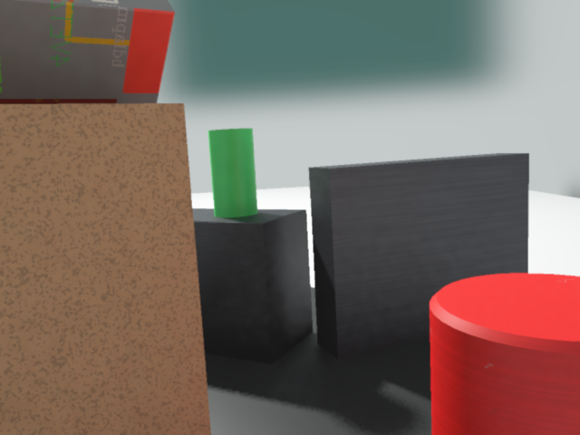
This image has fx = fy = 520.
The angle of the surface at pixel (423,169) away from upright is 0°.
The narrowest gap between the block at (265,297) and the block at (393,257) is 9mm.
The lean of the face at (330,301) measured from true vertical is 0°.
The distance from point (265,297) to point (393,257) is 67mm.
